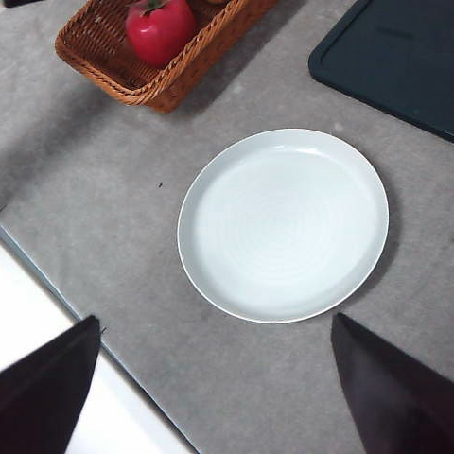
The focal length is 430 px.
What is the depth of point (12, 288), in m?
0.460
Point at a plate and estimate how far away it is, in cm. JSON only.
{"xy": [284, 224], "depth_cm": 38.2}
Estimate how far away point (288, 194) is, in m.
0.392
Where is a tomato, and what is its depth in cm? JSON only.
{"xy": [159, 28], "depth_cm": 44.8}
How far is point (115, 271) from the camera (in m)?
0.427
